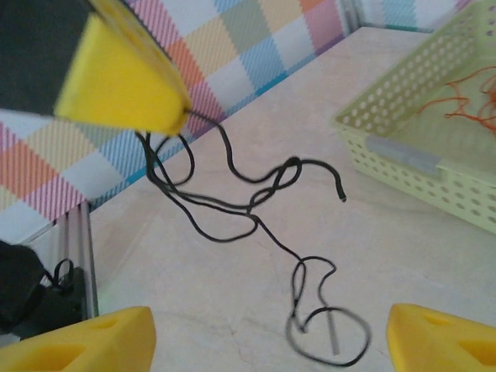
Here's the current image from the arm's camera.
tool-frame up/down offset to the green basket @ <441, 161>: 2cm down
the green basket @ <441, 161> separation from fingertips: 24cm
